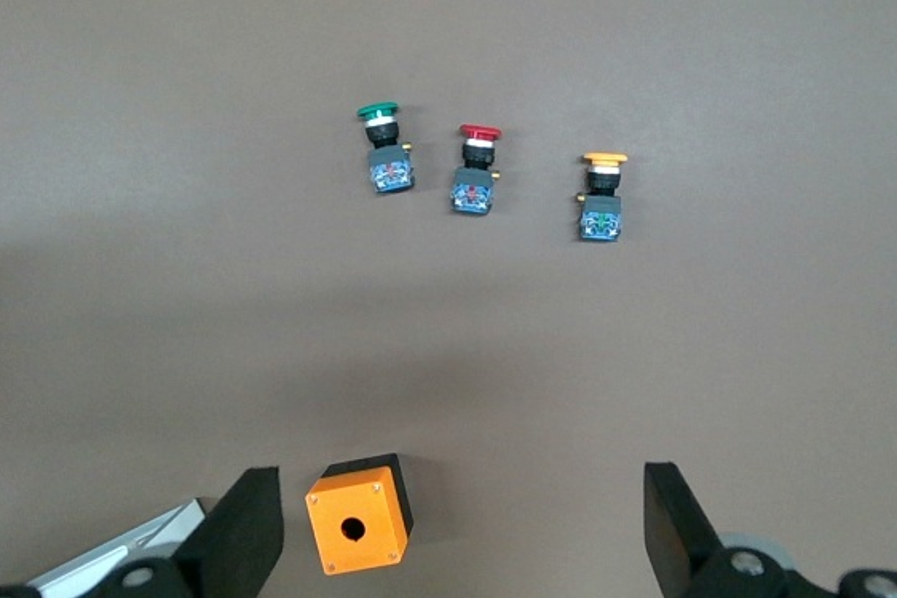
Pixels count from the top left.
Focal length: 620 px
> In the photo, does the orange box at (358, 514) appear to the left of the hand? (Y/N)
Y.
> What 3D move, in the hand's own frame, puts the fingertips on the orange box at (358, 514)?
11.5 cm to the left, 21.7 cm down, 36.1 cm forward.
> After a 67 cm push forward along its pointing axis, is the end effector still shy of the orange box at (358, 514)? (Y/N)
N.
